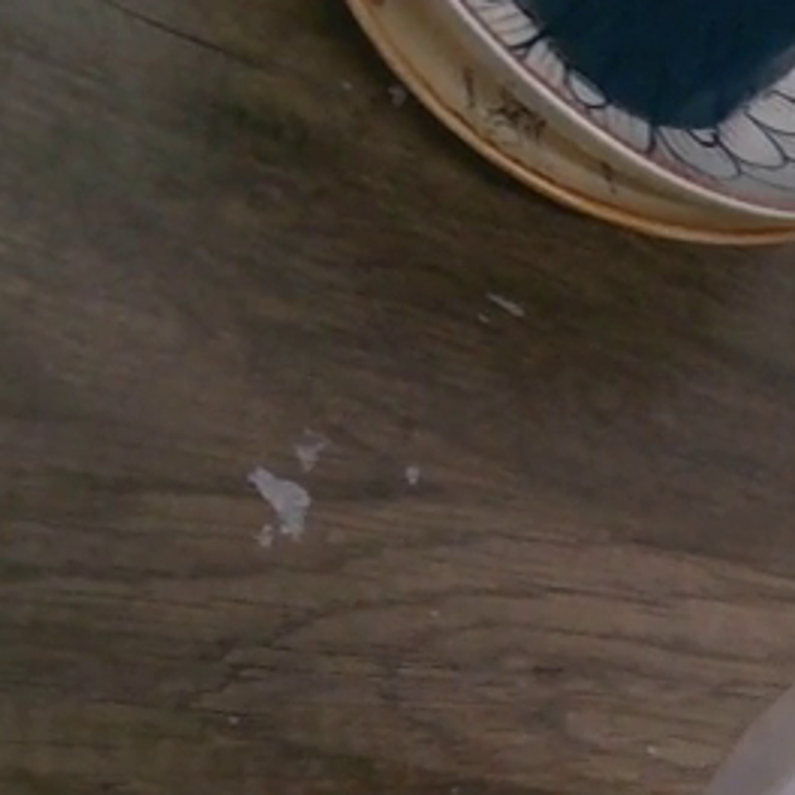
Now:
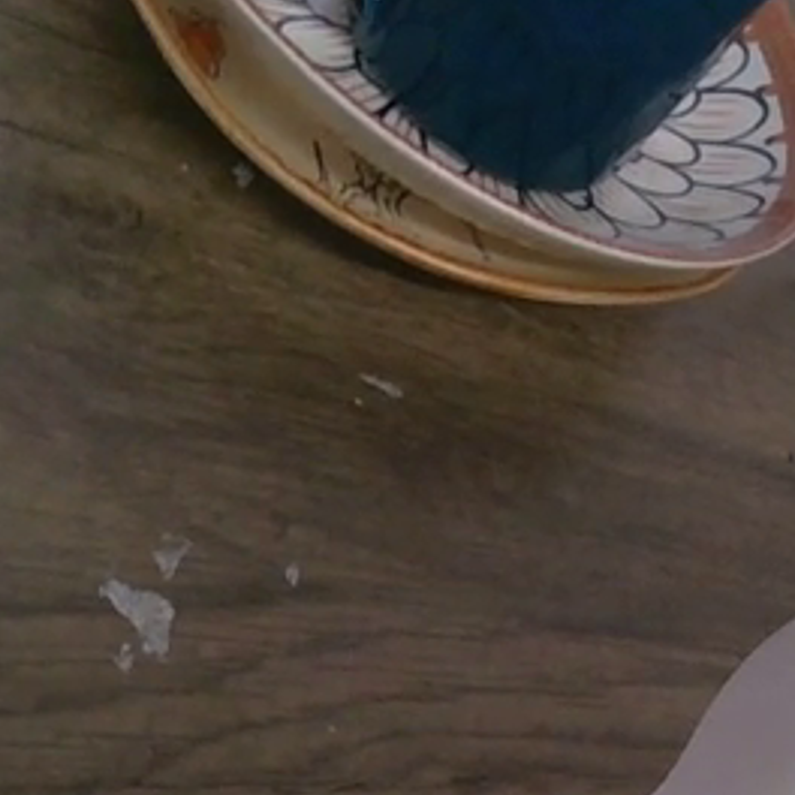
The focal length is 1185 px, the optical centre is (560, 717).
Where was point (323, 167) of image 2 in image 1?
[472, 93]
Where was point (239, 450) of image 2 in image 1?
[375, 358]
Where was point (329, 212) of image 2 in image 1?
[471, 140]
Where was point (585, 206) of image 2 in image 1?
[712, 143]
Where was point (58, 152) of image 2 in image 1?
[238, 67]
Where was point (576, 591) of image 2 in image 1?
[661, 509]
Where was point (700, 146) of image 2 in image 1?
out of view
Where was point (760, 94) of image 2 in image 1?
out of view
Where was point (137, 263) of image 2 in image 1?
[299, 177]
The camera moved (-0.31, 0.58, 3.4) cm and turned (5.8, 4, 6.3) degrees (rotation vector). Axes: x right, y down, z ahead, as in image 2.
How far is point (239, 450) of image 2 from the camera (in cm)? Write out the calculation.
In image 1: (375, 358)
Lens distortion: small
Without the rotation = (375, 358) rotated by (-5.8, -4, -6.3) degrees = (263, 508)
Parallax in y = 508 - 450 = 58 px
Pixels from centre = 508 - 717 = -209 px
Depth = (focal length × move down - pixels from centre × move ahead) / parallax = (1185 × 0.58 - (-209) × 3.4) / 58 = (687.3 - (-710.6)) / 58 = 1397.9 / 58 = 24.1 cm
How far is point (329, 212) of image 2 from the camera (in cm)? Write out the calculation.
In image 1: (471, 140)
Lens distortion: small
Without the rotation = (471, 140) rotated by (-5.8, -4, -6.3) degrees = (338, 294)
Parallax in y = 294 - 212 = 82 px
Pixels from centre = 294 - 717 = -423 px
Depth = (focal length × move down - pixels from centre × move ahead) / parallax = (1185 × 0.58 - (-423) × 3.4) / 82 = (687.3 - (-1438.2)) / 82 = 2125.5 / 82 = 25.9 cm
